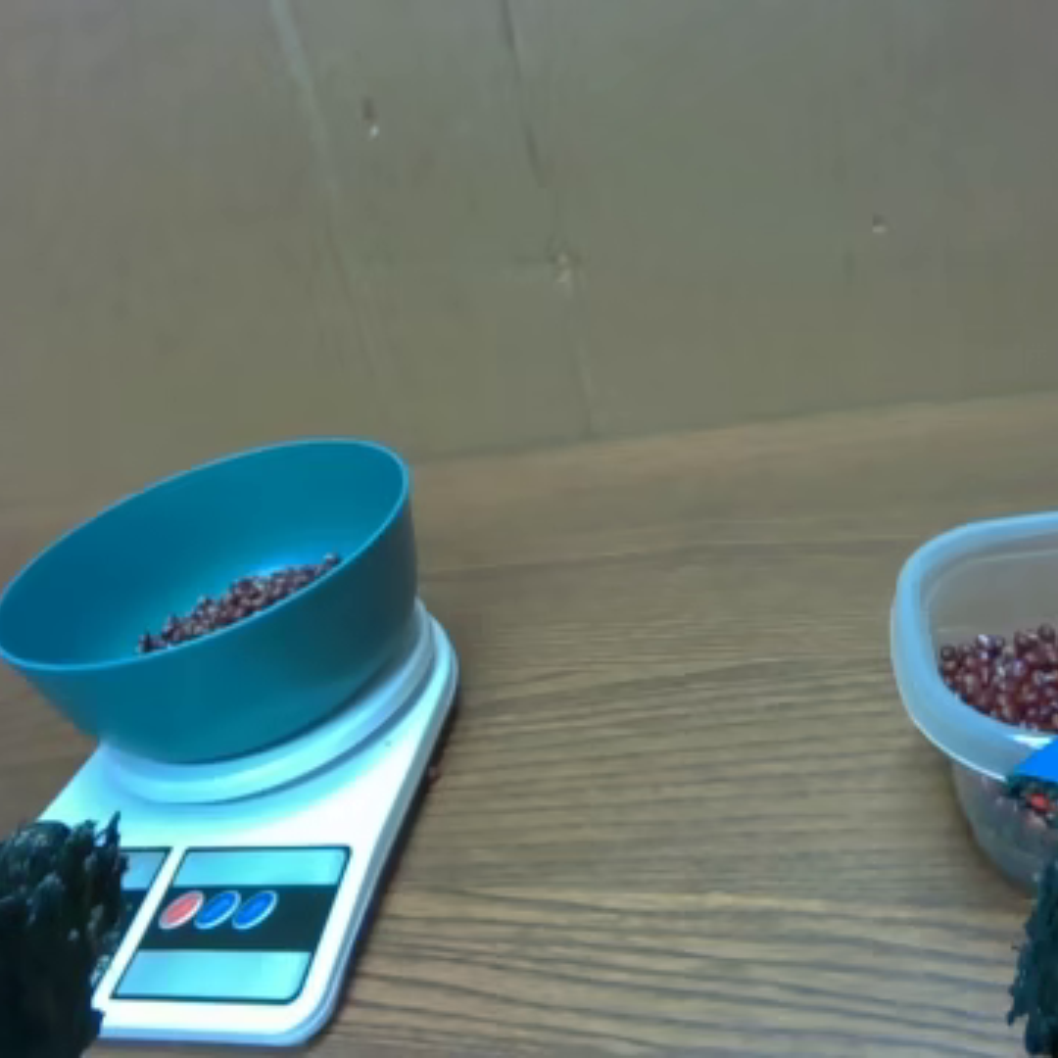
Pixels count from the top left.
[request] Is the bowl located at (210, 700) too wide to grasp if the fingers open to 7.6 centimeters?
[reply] yes
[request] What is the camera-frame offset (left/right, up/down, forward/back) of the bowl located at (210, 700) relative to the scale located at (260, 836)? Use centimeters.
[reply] left by 1.2 centimeters, up by 5.2 centimeters and back by 1.6 centimeters
